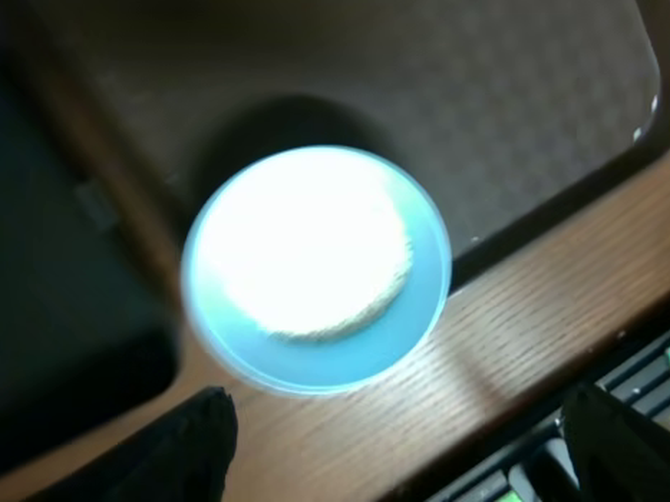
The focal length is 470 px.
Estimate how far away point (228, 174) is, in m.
0.238
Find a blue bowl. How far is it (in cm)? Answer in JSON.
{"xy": [289, 366], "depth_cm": 24.0}
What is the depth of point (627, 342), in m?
0.312
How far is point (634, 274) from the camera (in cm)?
30.2
